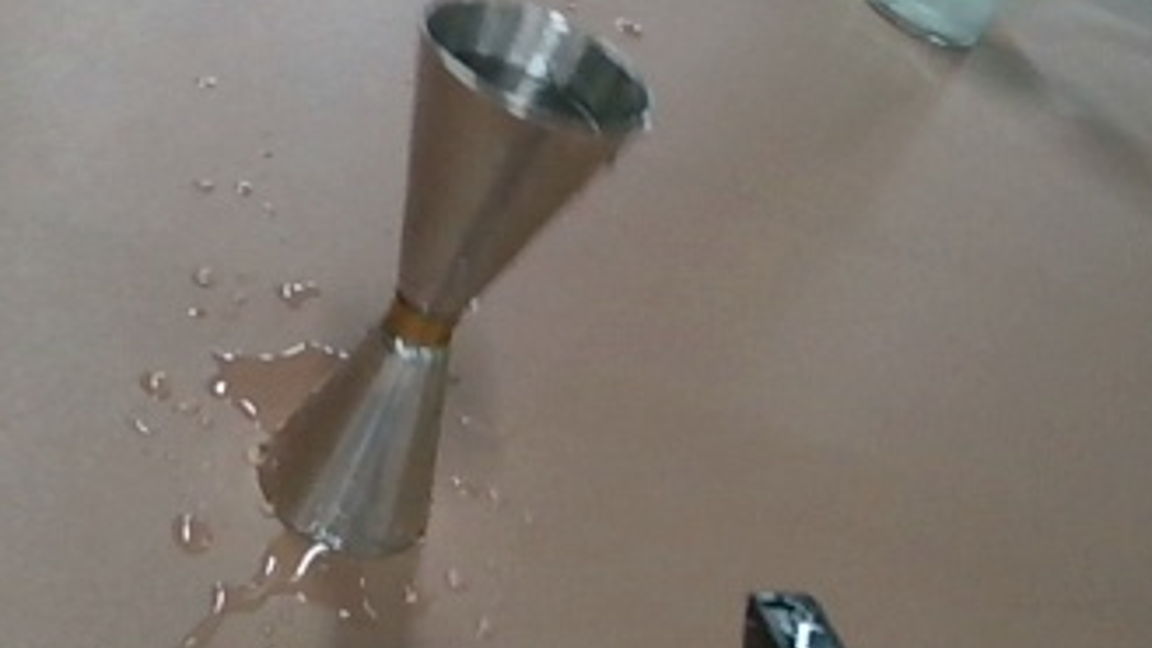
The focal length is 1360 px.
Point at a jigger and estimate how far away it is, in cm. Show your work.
Position in the image: (344, 464)
Edges: (357, 556), (555, 13)
Span in the image = sqrt((555 - 357)**2 + (556 - 13)**2) = 578 px
Actual span ~ 12.8 cm
Depth = focal length * actual span / span in the image = 1360 * 12.8 / 578 = 30.1 cm
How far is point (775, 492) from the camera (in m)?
0.372
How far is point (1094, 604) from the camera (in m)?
0.383
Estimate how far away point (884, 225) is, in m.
0.548
